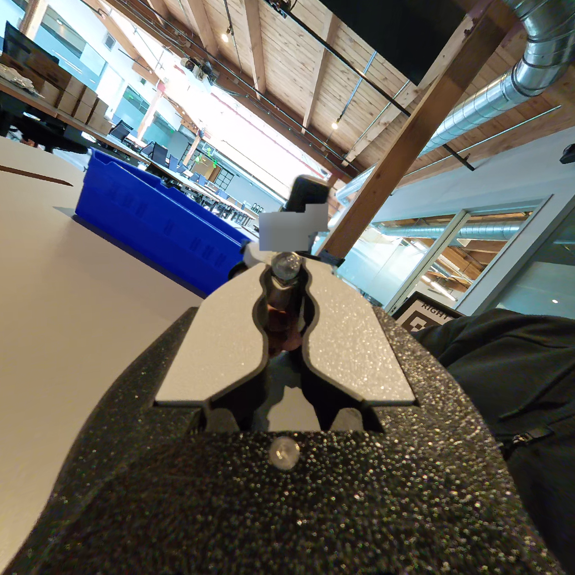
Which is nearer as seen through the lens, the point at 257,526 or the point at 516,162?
the point at 257,526

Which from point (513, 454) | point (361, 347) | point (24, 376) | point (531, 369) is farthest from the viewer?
point (531, 369)

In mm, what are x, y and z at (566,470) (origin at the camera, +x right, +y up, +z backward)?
(241, -159, -214)

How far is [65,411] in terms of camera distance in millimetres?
143

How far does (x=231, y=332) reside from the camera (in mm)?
84

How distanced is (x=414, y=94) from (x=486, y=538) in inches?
157.56

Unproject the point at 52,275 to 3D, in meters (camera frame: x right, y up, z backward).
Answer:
(-0.225, 0.012, -0.233)

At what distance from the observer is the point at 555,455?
0.739 ft

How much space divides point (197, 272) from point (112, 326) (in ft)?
0.63

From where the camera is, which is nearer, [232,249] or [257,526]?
[257,526]

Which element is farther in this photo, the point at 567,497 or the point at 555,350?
the point at 555,350

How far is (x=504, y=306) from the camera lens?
194.2cm

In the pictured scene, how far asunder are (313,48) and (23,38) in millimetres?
3348

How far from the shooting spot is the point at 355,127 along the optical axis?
4.67 metres

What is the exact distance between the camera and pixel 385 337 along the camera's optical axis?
84 mm

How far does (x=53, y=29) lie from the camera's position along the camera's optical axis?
15.453 ft

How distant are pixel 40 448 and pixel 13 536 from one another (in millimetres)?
36

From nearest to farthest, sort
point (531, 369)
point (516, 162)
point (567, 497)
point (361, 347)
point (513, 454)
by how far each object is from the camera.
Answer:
point (361, 347) < point (567, 497) < point (513, 454) < point (531, 369) < point (516, 162)

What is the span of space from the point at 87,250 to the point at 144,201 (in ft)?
0.36

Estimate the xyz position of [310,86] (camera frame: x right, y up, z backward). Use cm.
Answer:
(40.5, 357.3, -435.0)

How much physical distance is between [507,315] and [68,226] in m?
0.66

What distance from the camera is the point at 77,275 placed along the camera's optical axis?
0.837 feet

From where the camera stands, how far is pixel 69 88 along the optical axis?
1896 mm
